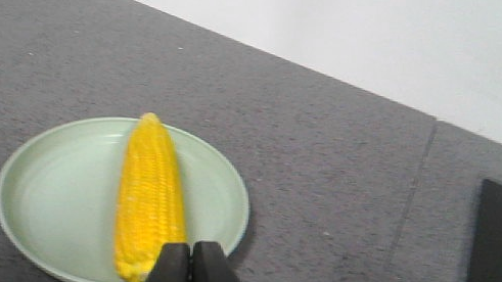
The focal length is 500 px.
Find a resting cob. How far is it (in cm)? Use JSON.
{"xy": [150, 205], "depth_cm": 35.7}
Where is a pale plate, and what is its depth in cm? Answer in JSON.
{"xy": [57, 184], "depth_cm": 40.2}
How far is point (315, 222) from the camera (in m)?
0.420
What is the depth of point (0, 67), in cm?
55.1
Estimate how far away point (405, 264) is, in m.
0.396
